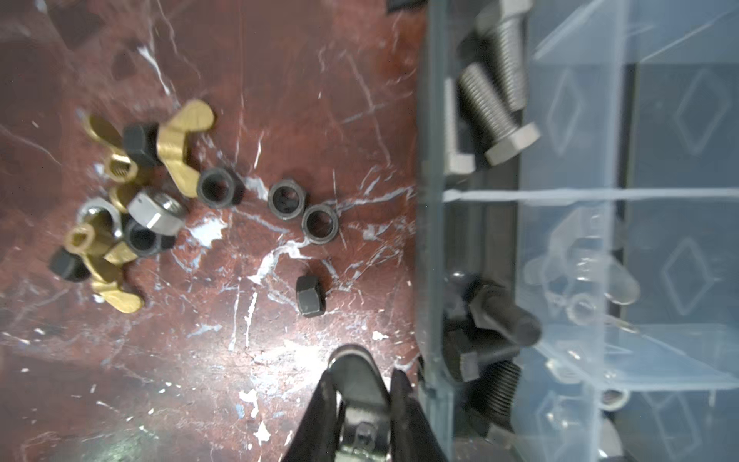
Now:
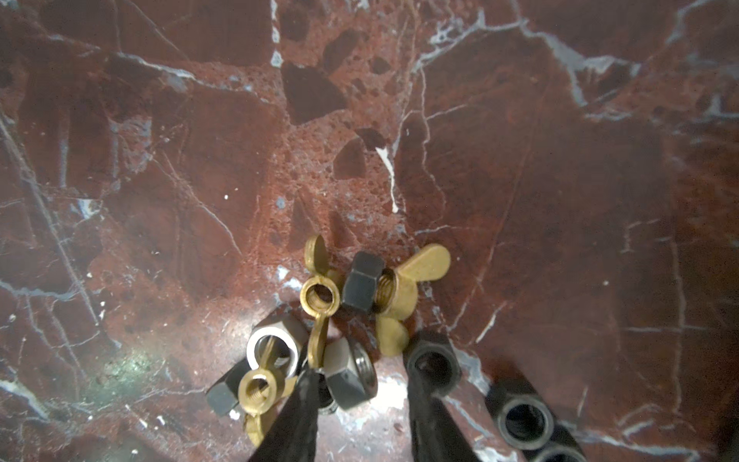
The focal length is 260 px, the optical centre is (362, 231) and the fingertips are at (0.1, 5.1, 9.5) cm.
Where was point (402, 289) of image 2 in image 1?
[168, 135]
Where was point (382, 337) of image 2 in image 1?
[179, 181]
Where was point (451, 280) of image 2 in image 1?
[222, 129]
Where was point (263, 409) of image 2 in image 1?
[86, 250]
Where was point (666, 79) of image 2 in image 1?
out of view
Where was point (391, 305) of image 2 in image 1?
[162, 146]
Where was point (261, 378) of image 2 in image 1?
[82, 231]
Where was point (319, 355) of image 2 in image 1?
[123, 201]
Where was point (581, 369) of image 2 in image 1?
[326, 160]
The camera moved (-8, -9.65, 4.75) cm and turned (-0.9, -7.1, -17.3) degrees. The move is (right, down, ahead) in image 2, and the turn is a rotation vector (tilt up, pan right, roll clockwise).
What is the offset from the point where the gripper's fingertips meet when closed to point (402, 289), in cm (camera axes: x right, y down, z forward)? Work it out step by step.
Same point in image 1: (168, 135)
Lens distortion: small
Corrected for the turn = (168, 135) rotated by (0.9, 7.1, 17.3) degrees = (247, 92)
Parallax in y = 92 - 289 = -197 px
Pixels from centre = 92 - 231 = -139 px
Depth = (focal length × move down - pixels from centre × move ahead) / parallax = (260 × (-9.65) - (-139) × 4.75) / (-197) = (-2509 - (-660.25)) / (-197) = -1848.75 / (-197) = 9.4 cm
Right of the camera ≈ 1.4 cm
Down from the camera ≈ 1.9 cm
From the fingertips = (right, down, depth) - fingertips = (1.4, 1.9, 9.4) - (0.1, 5.1, 9.5) = (1.3, -3.2, -0.1) cm
Between the fingers? no
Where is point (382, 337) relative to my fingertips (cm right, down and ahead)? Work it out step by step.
Same point in image 1: (179, 181)
Lens distortion: small
Corrected for the turn = (179, 181) rotated by (0.9, 7.1, 17.3) degrees = (244, 136)
Parallax in y = 136 - 337 = -201 px
Pixels from centre = 136 - 231 = -95 px
Depth = (focal length × move down - pixels from centre × move ahead) / parallax = (260 × (-9.65) - (-95) × 4.75) / (-201) = (-2509 - (-451.25)) / (-201) = -2057.75 / (-201) = 10.2 cm
Right of the camera ≈ 0.8 cm
Down from the camera ≈ 3.9 cm
From the fingertips = (right, down, depth) - fingertips = (0.8, 3.9, 10.2) - (0.1, 5.1, 9.5) = (0.7, -1.2, 0.7) cm
Between the fingers? maybe
